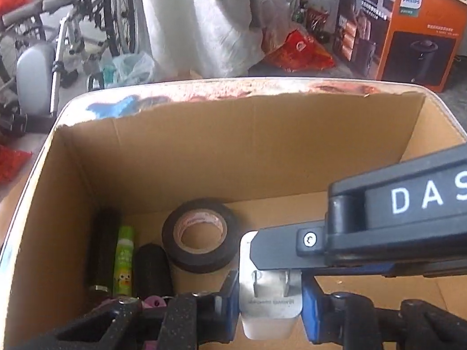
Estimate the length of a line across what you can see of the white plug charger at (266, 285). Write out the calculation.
Actual span ≈ 2.3 cm
Endpoints: (239, 286), (301, 285)
Span in pixels = √((301 - 239)² + (286 - 285)²) = 62 px
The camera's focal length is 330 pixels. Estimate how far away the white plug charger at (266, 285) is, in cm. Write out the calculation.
Distance = focal length × actual span / span in pixels = 330 × 2.3 / 62 = 12.2 cm
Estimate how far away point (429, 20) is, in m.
1.097
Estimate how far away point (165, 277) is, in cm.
25.1
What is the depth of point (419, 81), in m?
1.351
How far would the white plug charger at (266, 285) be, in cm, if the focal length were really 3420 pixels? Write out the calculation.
Distance = focal length × actual span / span in pixels = 3420 × 2.3 / 62 = 126.9 cm
